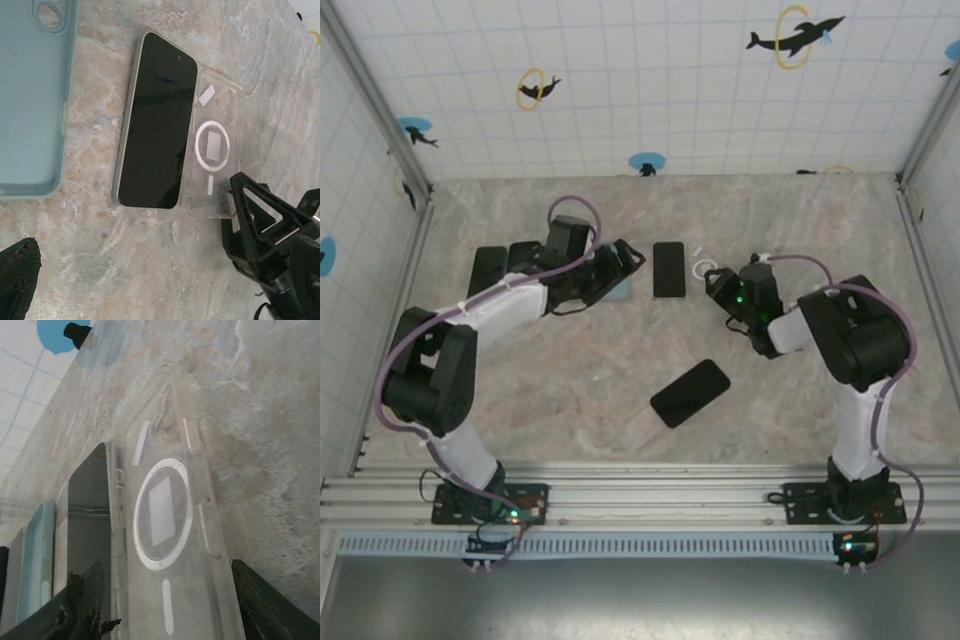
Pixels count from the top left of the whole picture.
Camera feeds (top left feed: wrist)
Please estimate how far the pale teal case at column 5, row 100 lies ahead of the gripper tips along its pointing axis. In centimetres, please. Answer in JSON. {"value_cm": 8.0}
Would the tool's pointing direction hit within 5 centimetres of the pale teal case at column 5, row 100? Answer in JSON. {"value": false}
